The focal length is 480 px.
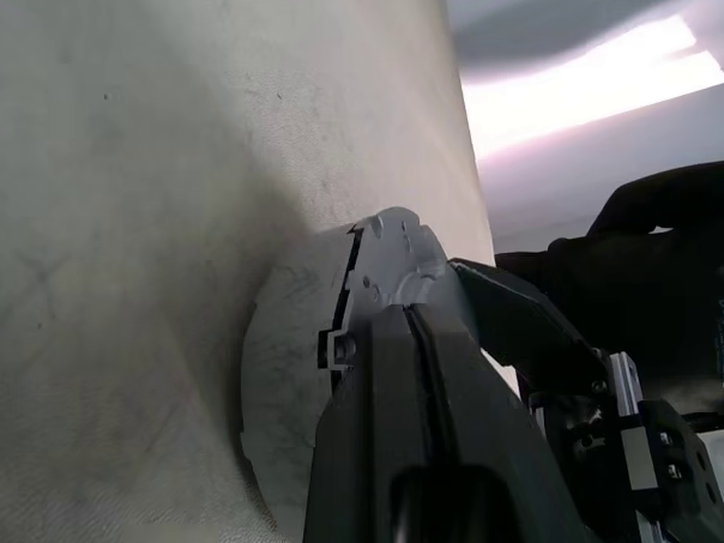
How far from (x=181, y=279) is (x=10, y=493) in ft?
0.160

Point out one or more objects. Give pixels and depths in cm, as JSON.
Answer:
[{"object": "flange", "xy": [294, 382], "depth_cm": 9.4}]

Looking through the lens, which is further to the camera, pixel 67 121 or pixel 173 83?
pixel 173 83

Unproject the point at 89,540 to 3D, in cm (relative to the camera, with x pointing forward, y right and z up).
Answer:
(7.1, -4.2, -4.2)

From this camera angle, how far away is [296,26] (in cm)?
19.0

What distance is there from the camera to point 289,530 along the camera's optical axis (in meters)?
0.102

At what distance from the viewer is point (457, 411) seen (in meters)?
0.062

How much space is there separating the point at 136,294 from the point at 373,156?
17.3 centimetres

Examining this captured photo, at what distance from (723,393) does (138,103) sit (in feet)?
2.787

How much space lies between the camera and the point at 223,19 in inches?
5.58

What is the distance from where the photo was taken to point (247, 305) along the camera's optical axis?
0.120m

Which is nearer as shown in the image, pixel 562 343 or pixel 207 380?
pixel 207 380

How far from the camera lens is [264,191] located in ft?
0.461

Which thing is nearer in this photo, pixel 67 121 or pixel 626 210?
pixel 67 121

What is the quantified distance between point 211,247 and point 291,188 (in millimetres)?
50

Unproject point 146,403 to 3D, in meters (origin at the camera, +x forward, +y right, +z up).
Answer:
(0.086, -0.040, -0.025)

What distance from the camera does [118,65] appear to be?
0.099 metres

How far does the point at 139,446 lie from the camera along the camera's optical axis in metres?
0.083
